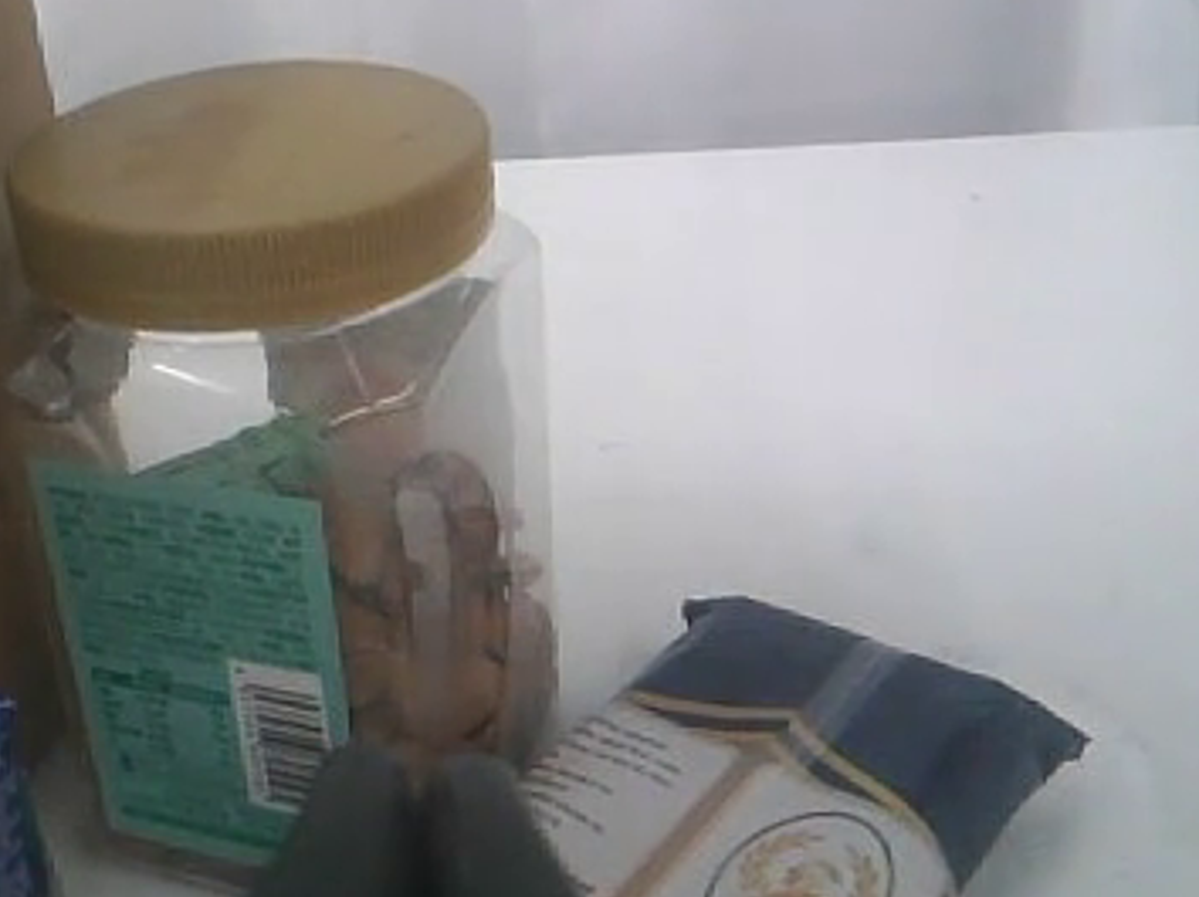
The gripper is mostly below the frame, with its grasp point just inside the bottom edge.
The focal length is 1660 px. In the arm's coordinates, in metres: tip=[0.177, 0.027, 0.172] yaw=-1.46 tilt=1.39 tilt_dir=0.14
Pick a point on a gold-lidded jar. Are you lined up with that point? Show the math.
Gold-lidded jar: at (272, 441)
Spot straight below the gripper: below the picture
Offset right in the picture ≈ -0.036 m
Offset up in the picture ≈ 0.188 m
Picture right, in the arm's axes = (cos(yaw), sin(yaw)) = (cos(-1.46), sin(-1.46)) = (0.111, -0.994)
Picture up, in the arm's axes = (-sin(yaw), cos(yaw)) = (0.994, 0.111)
Move = offset right · picture right + offset up · picture up = -0.036 · (0.111, -0.994) + 0.188 · (0.994, 0.111) = (0.183, 0.057) m
Target = tip + move = (0.177, 0.027) + (0.183, 0.057) = (0.360, 0.084) m
Distance to move = √(0.183² + 0.057²) = 0.192 m
Lined up (within 0.02 m)? 0.192 ≥ 0.02, so no
